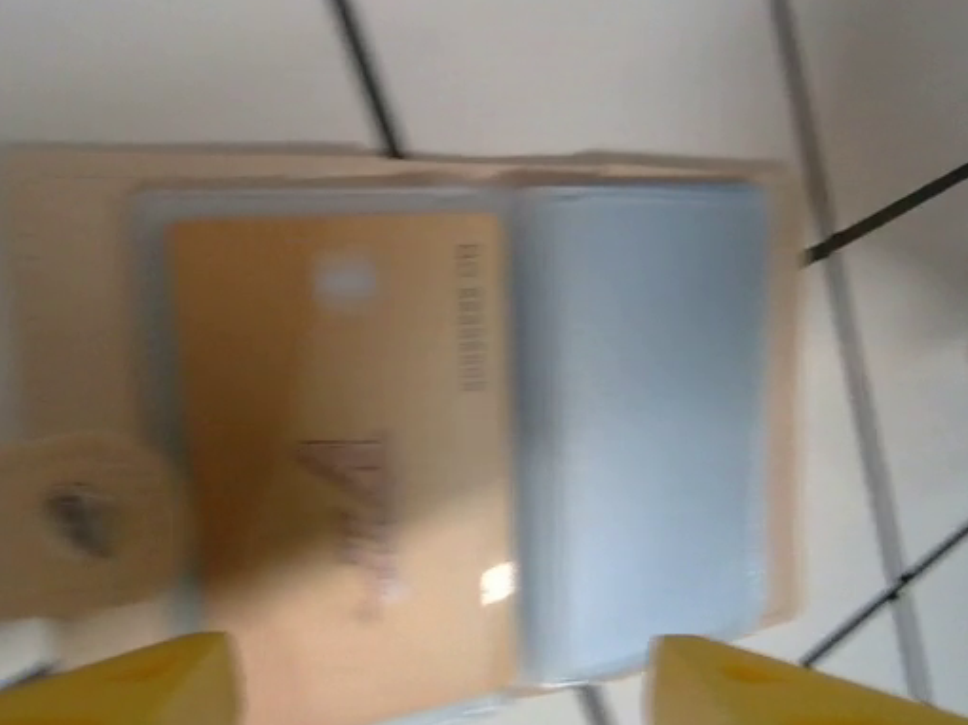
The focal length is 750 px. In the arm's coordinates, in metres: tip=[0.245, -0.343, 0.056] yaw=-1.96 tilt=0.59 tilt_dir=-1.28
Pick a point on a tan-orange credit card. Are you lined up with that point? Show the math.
Tan-orange credit card: at (333, 458)
Spot straight below the gripper: (340, 577)
Error right in the picture ~ -0.001 m
Error up in the picture ~ 0.020 m
Picture right, in the arm's axes = (cos(yaw), sin(yaw)) = (cos(-1.96), sin(-1.96)) = (-0.379, -0.925)
Picture up, in the arm's axes = (-sin(yaw), cos(yaw)) = (0.925, -0.379)
Move = error right * picture right + error up * picture up = -0.001 * (-0.379, -0.925) + 0.020 * (0.925, -0.379) = (0.019, -0.007) m
Goal = tip + move = (0.245, -0.343) + (0.019, -0.007) = (0.264, -0.350) m
Length of the move = sqrt(0.019**2 + (-0.007)**2) = 0.02025 m
Lined up (within 0.02 m)? 0.02025 >= 0.02, so no
